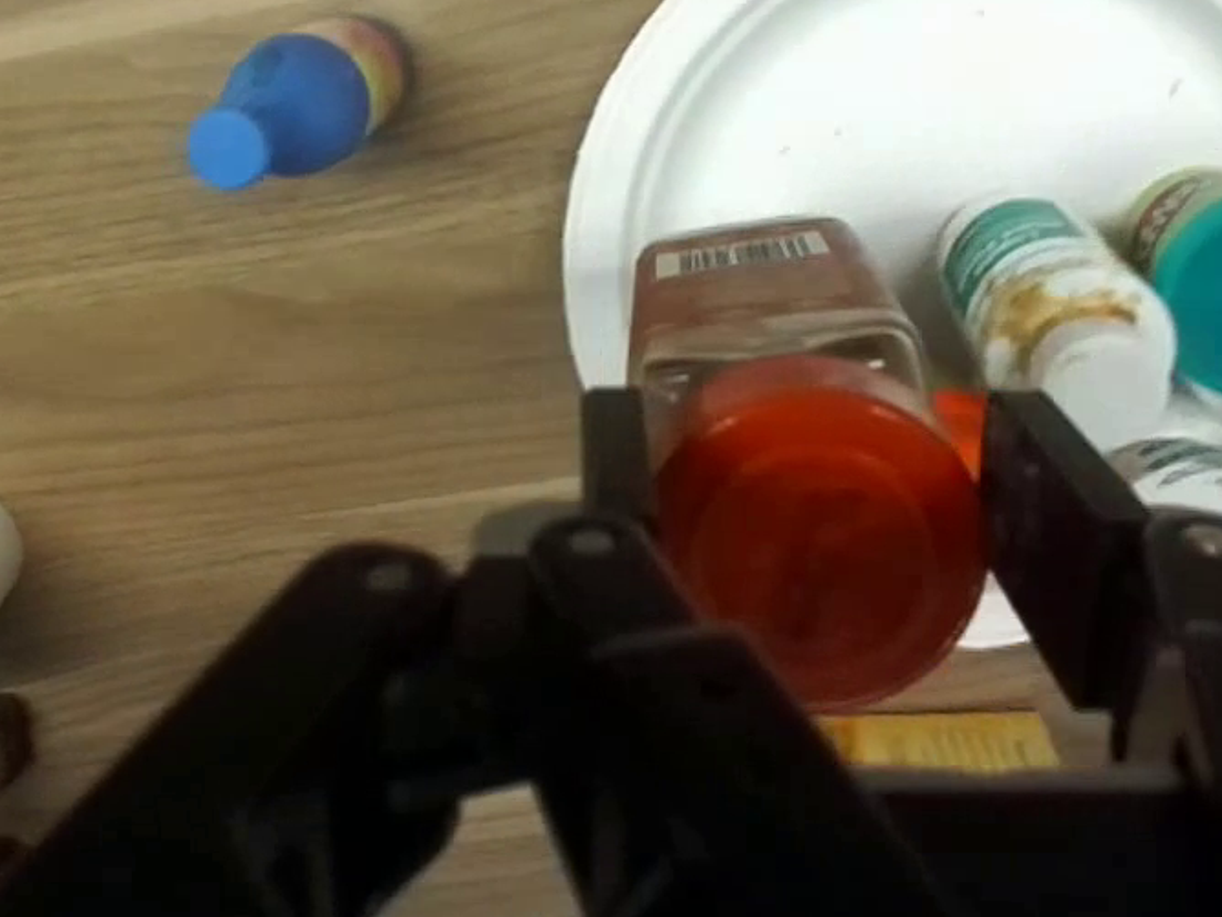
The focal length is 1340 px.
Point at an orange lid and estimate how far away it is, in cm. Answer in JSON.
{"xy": [818, 495], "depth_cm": 16.0}
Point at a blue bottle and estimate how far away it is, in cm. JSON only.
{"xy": [315, 86], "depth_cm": 29.9}
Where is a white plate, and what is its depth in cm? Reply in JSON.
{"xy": [1014, 13], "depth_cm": 35.1}
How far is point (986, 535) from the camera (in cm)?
16.5
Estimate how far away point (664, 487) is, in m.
0.163
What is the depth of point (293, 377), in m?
0.404
